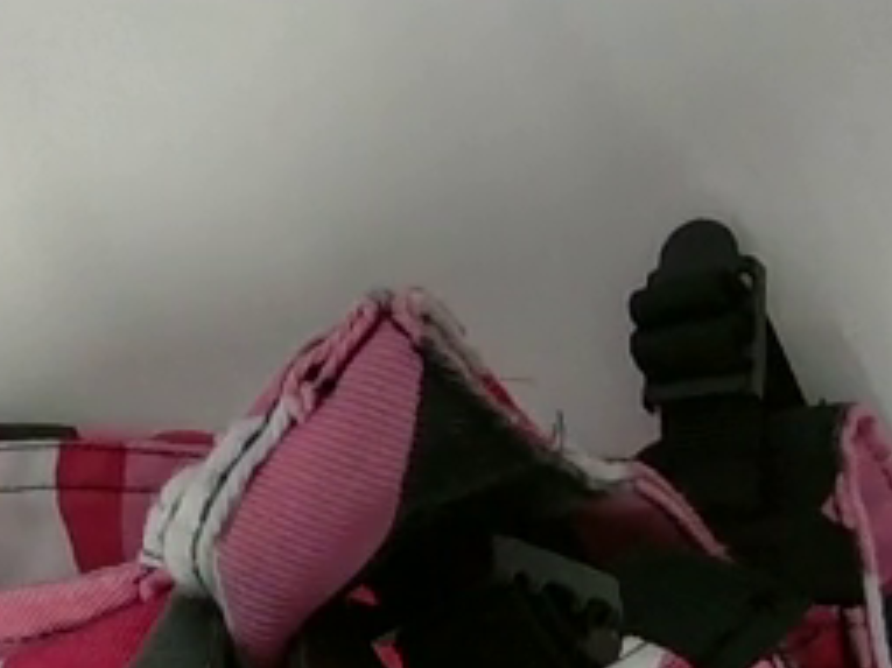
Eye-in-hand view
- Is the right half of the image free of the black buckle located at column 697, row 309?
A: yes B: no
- B
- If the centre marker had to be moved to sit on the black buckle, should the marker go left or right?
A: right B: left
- A
